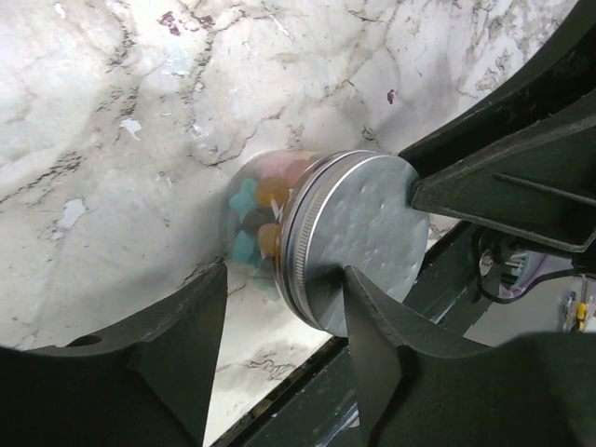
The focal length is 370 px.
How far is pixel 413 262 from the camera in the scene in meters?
0.179

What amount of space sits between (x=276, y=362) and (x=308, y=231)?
12.8 cm

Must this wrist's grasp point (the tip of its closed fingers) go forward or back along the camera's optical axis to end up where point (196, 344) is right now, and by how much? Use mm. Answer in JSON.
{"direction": "back", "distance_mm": 43}

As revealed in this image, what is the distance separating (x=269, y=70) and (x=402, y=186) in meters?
0.090

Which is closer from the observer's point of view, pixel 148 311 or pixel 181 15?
pixel 148 311

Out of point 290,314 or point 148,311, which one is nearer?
point 148,311

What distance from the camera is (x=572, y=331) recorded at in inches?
27.76

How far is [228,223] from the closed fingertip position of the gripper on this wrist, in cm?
5.3

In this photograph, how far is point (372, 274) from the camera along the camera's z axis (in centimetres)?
16.0

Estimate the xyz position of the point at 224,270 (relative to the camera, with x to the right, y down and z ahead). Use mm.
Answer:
(-31, 17, 148)

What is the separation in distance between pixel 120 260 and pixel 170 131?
2.37 inches

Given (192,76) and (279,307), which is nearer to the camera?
(192,76)

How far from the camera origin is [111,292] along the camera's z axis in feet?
0.517

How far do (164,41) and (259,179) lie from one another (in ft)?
0.230

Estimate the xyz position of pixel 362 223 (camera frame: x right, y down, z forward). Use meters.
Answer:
(0.025, -0.002, 0.150)

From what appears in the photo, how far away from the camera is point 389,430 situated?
7.6cm

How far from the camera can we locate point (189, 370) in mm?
100

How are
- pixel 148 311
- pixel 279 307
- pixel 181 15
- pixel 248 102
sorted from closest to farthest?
pixel 148 311 → pixel 181 15 → pixel 248 102 → pixel 279 307

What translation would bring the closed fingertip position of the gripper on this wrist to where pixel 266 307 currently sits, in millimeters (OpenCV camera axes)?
(-14, 28, 67)

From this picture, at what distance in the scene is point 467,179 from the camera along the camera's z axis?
15.9 cm

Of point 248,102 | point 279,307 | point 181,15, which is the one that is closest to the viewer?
point 181,15

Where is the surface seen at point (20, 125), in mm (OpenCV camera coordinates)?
(-99, -36, 126)

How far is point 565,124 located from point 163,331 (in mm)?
163

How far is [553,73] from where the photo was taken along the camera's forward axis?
6.60 inches

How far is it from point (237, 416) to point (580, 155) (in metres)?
0.224

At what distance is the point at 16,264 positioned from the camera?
0.134 metres

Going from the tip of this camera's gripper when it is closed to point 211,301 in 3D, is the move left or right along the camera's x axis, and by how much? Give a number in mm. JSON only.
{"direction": "left", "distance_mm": 24}
